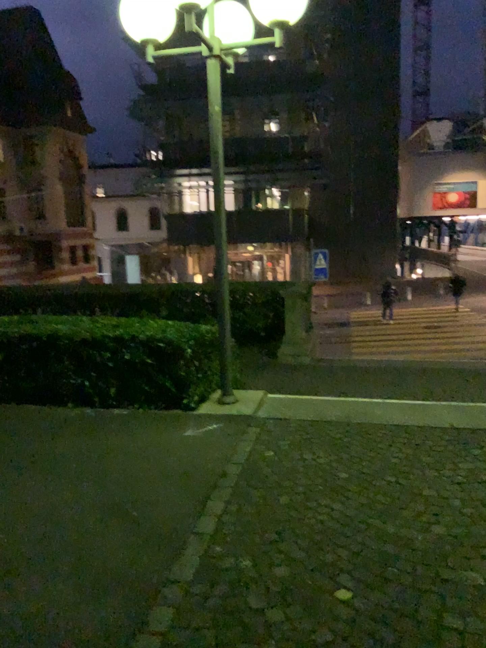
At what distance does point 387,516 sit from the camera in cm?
312

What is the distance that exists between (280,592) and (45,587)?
111cm

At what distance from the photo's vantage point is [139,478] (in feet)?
12.2

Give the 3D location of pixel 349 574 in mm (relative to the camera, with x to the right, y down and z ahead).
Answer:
(513, 1231, 2578)

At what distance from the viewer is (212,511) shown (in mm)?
3219

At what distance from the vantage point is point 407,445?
4.16m

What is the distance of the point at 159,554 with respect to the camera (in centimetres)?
278

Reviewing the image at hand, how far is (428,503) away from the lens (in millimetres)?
3260

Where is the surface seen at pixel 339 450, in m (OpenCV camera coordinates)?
(0.74, 1.02, 4.11)

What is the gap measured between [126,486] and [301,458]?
1.27 m

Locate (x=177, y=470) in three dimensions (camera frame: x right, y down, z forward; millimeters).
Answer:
(-456, 1084, 3803)

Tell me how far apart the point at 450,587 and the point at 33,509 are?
7.89 ft

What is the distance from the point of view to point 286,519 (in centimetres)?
312

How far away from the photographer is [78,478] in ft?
12.3

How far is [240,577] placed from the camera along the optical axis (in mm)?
2576
